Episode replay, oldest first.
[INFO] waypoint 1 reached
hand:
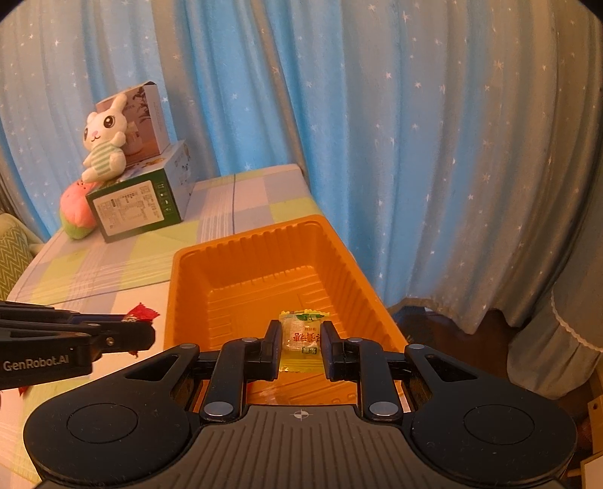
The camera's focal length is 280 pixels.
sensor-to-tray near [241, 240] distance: 0.378 m
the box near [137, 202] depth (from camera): 0.507 m
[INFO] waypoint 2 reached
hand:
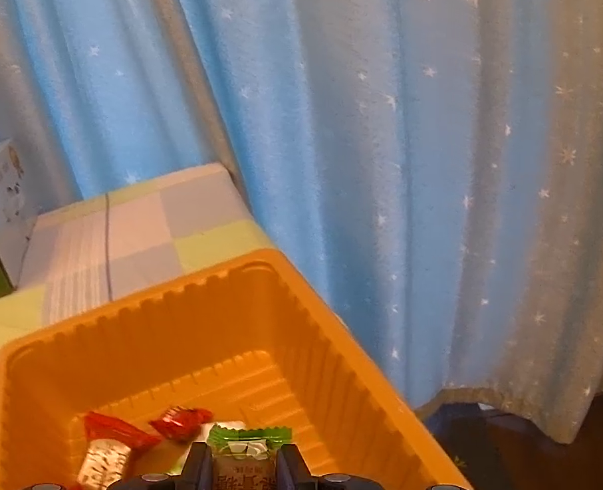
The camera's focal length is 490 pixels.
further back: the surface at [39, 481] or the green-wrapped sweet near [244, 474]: the surface at [39, 481]
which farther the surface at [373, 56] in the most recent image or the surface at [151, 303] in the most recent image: the surface at [373, 56] in the most recent image
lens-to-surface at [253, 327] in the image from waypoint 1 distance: 0.336 m
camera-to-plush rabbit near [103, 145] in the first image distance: 0.452 m
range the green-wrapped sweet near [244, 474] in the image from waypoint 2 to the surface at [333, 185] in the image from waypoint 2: 0.736 m
